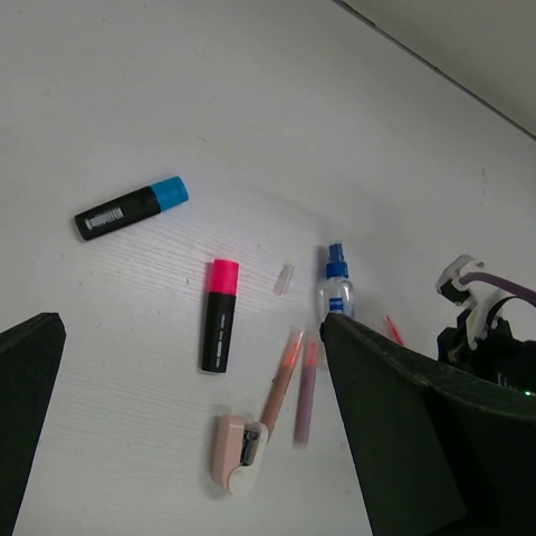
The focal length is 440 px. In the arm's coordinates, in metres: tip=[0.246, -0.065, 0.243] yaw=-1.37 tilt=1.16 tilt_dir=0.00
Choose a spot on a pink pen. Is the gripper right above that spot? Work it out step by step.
Pink pen: at (302, 432)
Going straight down, the gripper lands at: (80, 351)
Gap right in the image ≈ 0.216 m
Gap up in the image ≈ -0.075 m
Image right, in the arm's axes = (cos(yaw), sin(yaw)) = (cos(-1.37), sin(-1.37)) = (0.199, -0.980)
Image up, in the arm's axes = (-sin(yaw), cos(yaw)) = (0.980, 0.199)
Move = gap right × image right + gap up × image up = 0.216 × (0.199, -0.980) + (-0.075) × (0.980, 0.199) = (-0.031, -0.227) m
New position = tip + move = (0.246, -0.065) + (-0.031, -0.227) = (0.215, -0.292) m
Distance to move = √((-0.031)² + (-0.227)²) = 0.229 m
Lined up (within 0.02 m)? 0.229 ≥ 0.02, so no
